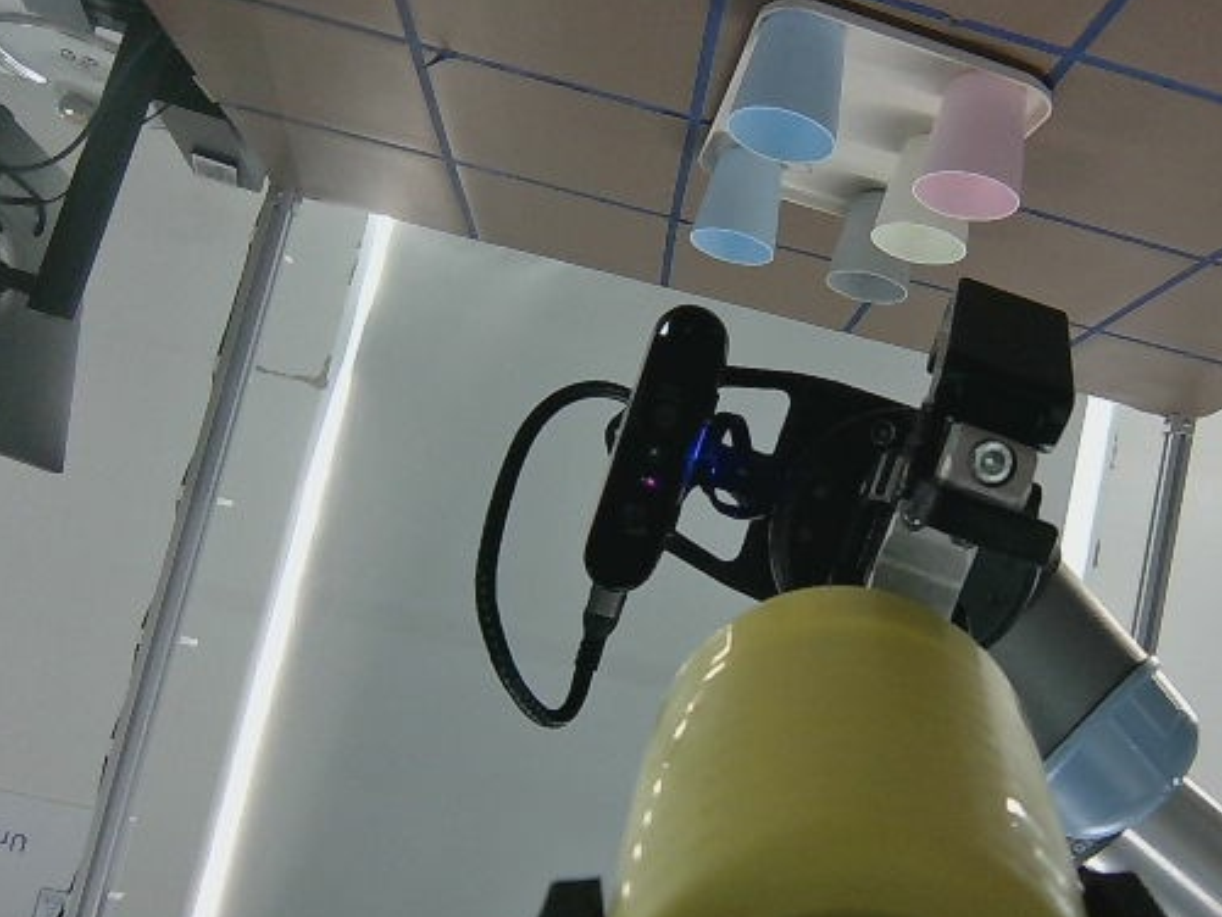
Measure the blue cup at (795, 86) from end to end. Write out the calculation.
Real span ~ 9.8 cm
Opposite edges: (775, 156), (817, 16)
Span in pixels = sqrt((817 - 775)**2 + (156 - 16)**2) = 146 px
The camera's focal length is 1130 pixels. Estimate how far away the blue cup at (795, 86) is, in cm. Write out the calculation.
Distance from the camera = focal length * real span / span in pixels = 1130 * 9.8 / 146 = 75.8 cm
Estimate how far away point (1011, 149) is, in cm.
79.0
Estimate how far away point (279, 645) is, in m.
2.437
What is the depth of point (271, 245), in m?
1.355
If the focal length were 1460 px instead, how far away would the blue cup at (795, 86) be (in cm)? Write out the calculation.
Distance from the camera = focal length * real span / span in pixels = 1460 * 9.8 / 146 = 98.0 cm
